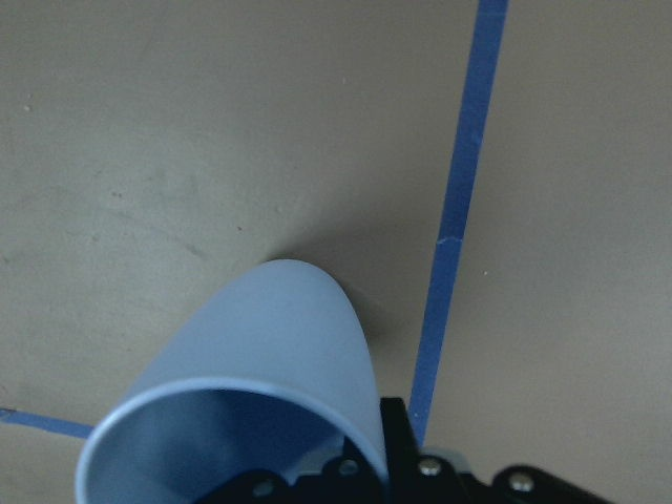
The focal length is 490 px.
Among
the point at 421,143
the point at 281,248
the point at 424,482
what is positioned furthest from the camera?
the point at 281,248

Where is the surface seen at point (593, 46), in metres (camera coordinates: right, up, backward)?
(0.086, 0.069, -0.165)

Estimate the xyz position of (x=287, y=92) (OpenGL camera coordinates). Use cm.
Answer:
(-2.1, 5.9, -18.5)

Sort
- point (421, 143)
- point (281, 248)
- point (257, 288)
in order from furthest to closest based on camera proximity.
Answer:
1. point (281, 248)
2. point (421, 143)
3. point (257, 288)

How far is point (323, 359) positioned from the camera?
5.11 inches

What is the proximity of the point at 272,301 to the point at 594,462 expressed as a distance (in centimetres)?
17.2

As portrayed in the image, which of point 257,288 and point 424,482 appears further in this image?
point 257,288

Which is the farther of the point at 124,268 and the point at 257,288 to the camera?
the point at 124,268

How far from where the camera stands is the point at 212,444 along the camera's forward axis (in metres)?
0.17

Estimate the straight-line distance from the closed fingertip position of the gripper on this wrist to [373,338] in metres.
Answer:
0.06

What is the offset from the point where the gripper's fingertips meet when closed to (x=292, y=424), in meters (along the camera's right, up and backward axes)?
(-0.029, -0.005, -0.021)

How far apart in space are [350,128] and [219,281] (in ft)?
0.29

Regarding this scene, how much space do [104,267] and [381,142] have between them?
0.455 ft

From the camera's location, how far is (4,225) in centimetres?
22.3

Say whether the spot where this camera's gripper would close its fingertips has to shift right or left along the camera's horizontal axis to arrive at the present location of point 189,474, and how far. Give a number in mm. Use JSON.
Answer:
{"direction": "left", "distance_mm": 60}

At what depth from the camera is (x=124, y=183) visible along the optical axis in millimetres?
207

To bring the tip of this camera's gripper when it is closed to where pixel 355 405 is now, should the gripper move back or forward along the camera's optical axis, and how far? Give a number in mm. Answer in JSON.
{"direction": "back", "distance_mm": 37}

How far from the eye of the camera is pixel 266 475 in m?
0.11

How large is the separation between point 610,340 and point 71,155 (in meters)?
0.24

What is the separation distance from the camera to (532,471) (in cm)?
10.7

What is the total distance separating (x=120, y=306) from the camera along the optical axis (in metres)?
0.23

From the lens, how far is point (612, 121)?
0.17 metres

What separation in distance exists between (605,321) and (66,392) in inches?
10.23

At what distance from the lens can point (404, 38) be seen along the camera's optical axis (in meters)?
0.17

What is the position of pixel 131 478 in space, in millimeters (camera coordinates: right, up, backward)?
(-61, -66, -140)

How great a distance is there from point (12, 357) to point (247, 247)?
0.15 m
